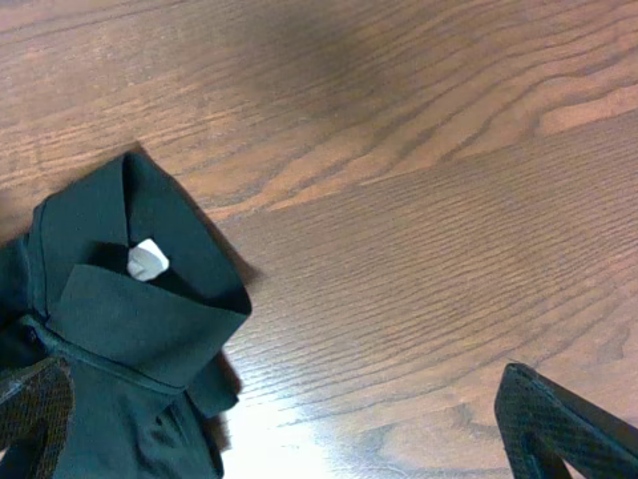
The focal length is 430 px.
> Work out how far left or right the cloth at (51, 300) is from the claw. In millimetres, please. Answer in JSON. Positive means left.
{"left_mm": 160}
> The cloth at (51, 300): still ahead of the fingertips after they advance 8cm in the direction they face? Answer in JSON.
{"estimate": true}
